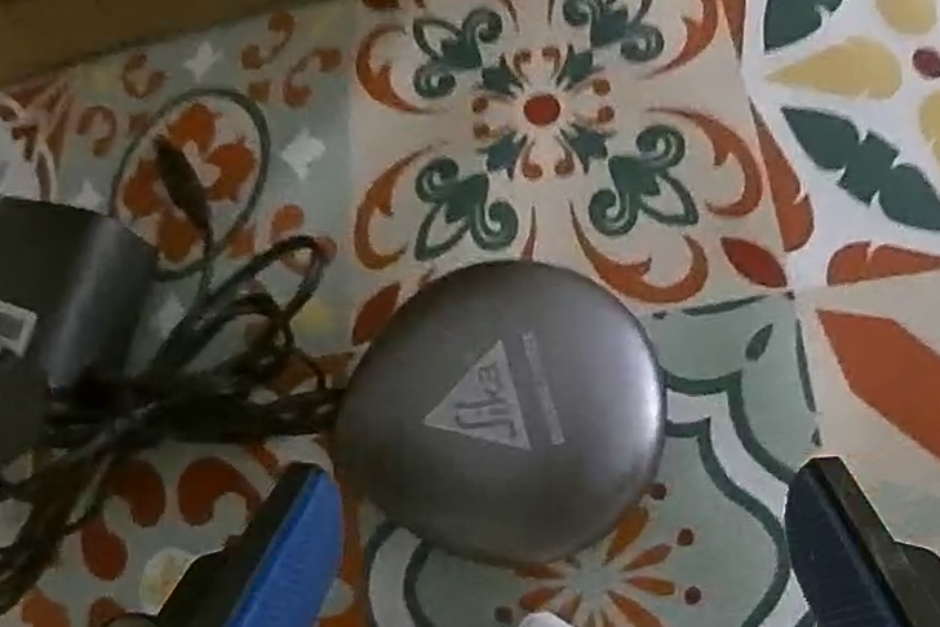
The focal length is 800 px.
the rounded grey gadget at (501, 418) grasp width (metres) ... 0.052
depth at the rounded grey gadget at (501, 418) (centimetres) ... 12.8
